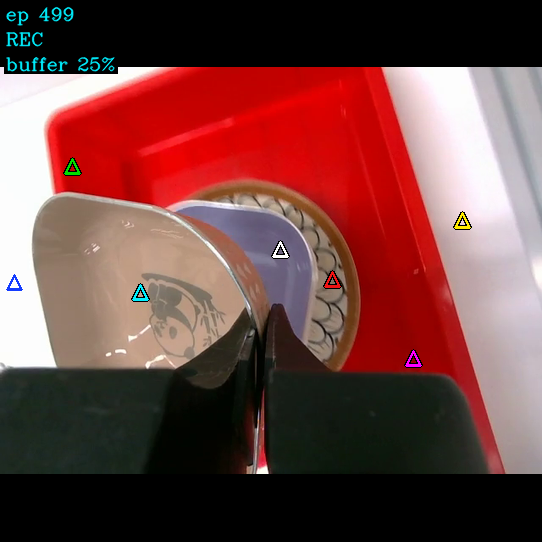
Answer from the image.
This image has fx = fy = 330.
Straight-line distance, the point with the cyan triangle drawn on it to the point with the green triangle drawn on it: 0.193 meters.
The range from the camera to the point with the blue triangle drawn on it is 0.380 meters.
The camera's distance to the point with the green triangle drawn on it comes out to 0.300 meters.
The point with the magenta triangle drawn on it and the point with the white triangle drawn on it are 0.150 meters apart.
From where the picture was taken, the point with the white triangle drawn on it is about 0.249 meters away.
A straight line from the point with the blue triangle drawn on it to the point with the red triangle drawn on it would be 0.364 meters long.
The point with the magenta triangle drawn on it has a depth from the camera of 0.284 meters.
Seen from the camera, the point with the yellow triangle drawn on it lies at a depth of 0.293 meters.
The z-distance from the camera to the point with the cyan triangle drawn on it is 0.184 meters.
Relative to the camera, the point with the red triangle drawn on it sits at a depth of 0.281 meters.
